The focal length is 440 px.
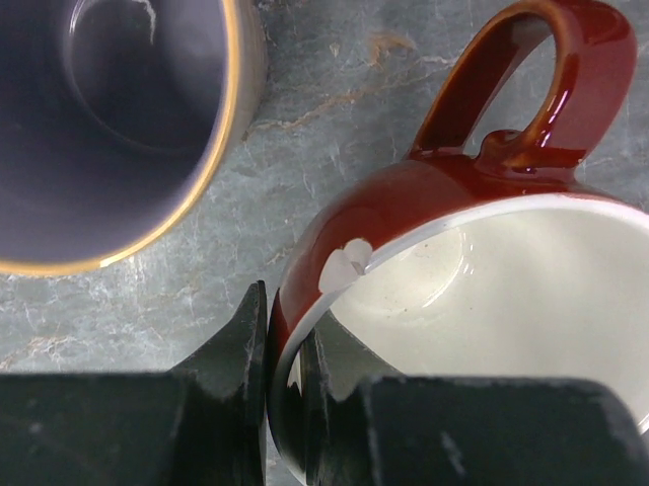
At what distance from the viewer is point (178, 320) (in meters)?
0.225

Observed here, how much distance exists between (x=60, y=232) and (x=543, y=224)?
133mm

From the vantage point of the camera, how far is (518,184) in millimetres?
95

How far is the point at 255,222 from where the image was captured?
208mm

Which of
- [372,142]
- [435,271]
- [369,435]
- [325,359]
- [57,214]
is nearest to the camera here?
[369,435]

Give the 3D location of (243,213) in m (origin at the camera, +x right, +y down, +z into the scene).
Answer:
(-0.038, -0.014, 0.206)

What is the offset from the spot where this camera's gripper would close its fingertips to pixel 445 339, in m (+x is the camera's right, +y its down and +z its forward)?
(0.058, 0.019, 0.019)

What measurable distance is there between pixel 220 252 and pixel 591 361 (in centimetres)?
15.4

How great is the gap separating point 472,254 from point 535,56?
0.306 ft

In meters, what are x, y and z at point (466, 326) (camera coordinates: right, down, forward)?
(0.052, 0.031, 0.166)

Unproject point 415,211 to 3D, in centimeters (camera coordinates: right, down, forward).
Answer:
(1.9, -0.7, 9.4)

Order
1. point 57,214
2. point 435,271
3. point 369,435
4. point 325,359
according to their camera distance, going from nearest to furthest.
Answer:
point 369,435 < point 325,359 < point 57,214 < point 435,271

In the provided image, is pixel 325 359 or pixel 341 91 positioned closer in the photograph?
pixel 325 359

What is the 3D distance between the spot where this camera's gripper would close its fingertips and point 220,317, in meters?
0.091

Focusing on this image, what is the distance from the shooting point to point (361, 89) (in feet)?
0.622

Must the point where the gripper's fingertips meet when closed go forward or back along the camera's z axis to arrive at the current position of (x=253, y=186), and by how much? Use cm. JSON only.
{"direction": "forward", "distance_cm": 5.2}

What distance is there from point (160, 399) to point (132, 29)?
0.180 meters

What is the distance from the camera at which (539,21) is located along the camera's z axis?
0.097m

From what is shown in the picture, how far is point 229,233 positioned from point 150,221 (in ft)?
0.388

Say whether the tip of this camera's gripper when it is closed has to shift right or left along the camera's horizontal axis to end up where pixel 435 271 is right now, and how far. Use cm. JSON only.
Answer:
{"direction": "right", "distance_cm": 5.6}

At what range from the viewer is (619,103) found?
0.093 meters

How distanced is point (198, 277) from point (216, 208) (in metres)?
0.039

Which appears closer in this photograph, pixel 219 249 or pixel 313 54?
pixel 313 54

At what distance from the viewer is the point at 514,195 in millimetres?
89

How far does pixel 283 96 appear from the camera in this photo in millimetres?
188

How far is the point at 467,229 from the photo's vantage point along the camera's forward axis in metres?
0.166
